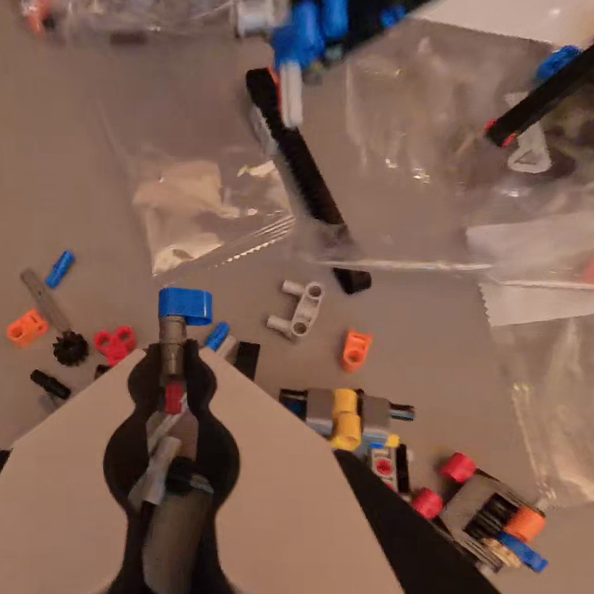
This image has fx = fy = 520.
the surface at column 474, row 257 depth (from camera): 22.8 cm
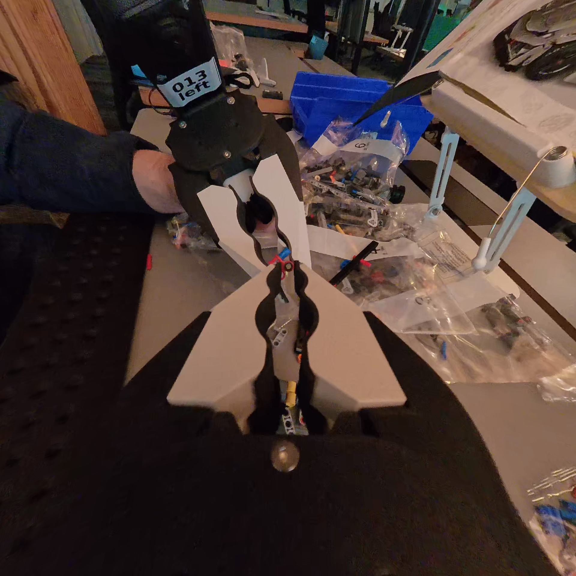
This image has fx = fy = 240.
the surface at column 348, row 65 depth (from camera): 383.2 cm
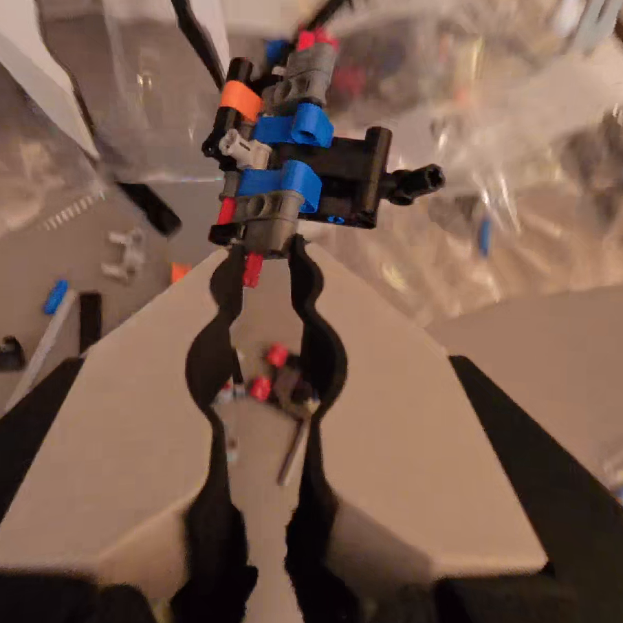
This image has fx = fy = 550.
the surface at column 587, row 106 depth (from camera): 31.2 cm
